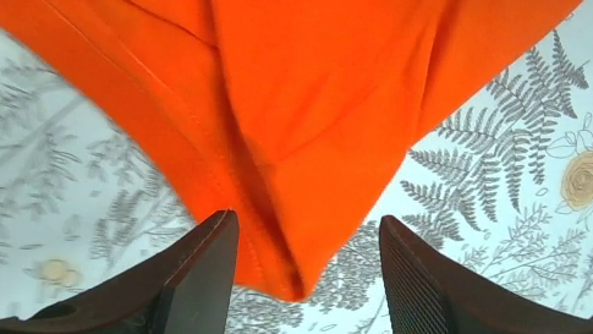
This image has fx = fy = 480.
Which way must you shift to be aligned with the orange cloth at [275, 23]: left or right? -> left
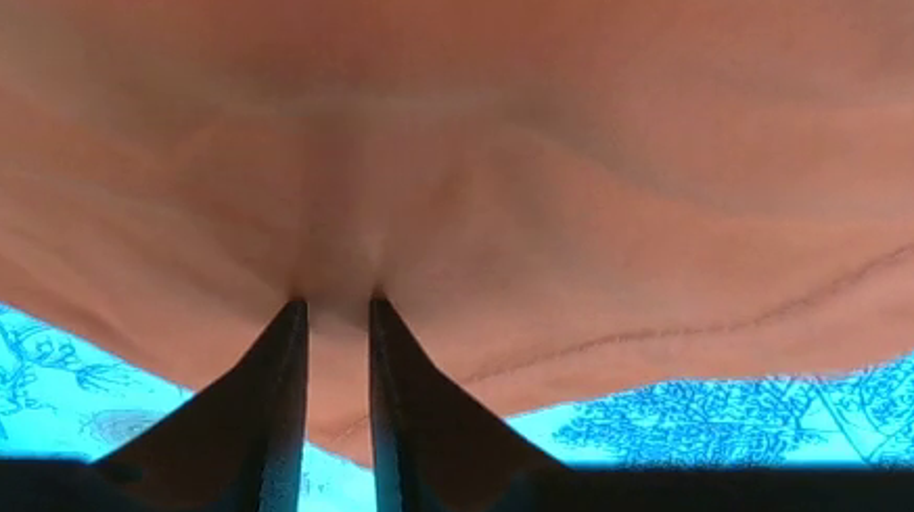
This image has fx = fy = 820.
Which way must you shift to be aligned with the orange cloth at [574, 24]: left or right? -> right
